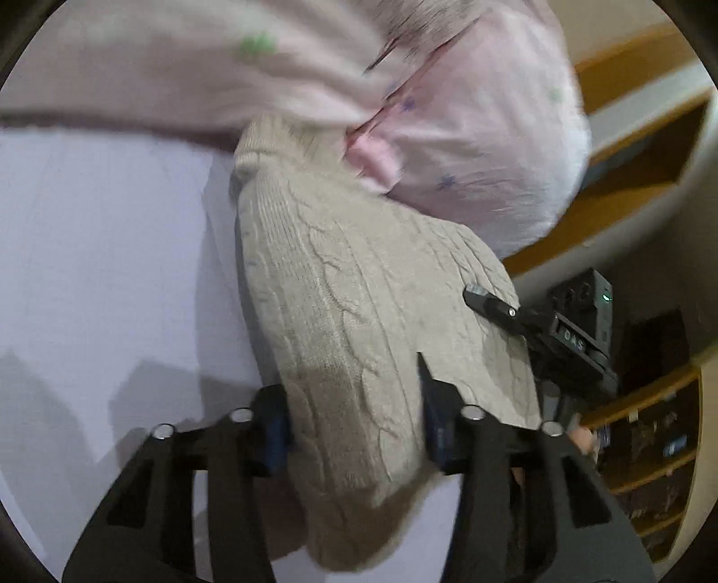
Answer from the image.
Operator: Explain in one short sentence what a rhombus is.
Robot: A rhombus is a four-sided flat shape whose sides are all equal in length.
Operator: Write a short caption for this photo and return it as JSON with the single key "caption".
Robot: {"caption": "A cable-knit garment between gripper jaws above a plain sheet"}
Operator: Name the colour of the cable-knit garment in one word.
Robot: Beige
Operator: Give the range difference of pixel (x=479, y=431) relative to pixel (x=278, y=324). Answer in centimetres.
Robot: -2.4 cm
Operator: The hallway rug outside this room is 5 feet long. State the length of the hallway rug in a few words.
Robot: 5 feet
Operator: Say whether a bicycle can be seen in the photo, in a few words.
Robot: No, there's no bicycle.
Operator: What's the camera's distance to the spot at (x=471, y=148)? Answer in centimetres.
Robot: 26.6 cm
